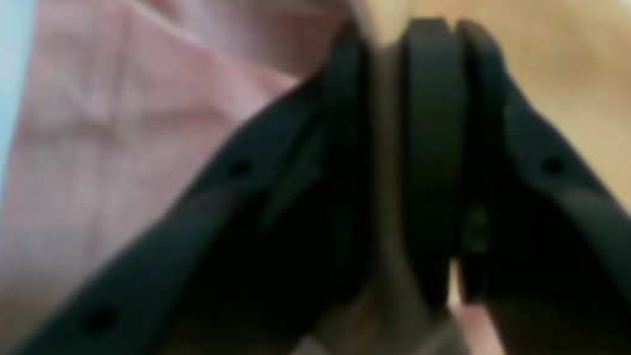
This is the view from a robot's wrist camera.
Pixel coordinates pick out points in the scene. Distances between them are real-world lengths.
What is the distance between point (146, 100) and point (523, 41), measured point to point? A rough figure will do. Approximately 0.09 m
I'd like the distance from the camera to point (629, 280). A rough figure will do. Approximately 0.06 m
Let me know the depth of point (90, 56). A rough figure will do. Approximately 0.16 m
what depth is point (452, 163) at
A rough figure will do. Approximately 0.09 m
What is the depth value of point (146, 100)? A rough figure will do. Approximately 0.16 m
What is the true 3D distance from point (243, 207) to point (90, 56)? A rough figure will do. Approximately 0.10 m
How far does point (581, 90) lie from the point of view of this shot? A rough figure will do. Approximately 0.15 m
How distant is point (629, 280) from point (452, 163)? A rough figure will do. Approximately 0.03 m
